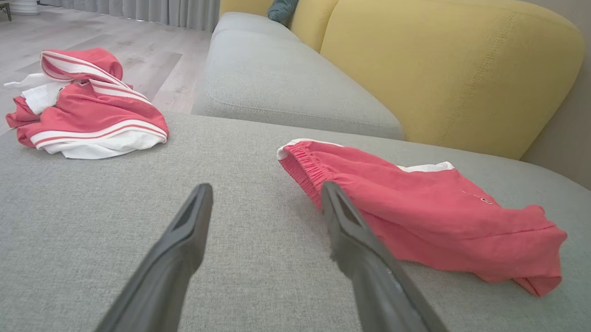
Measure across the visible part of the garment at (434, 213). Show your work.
Real size ~ 24.8 cm
Edges: (291, 176), (559, 246)
Size in pixels = sqrt((559 - 291)**2 + (246 - 176)**2) = 277 px
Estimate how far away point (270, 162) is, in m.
0.353
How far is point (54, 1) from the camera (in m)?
3.116
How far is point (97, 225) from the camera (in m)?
0.230
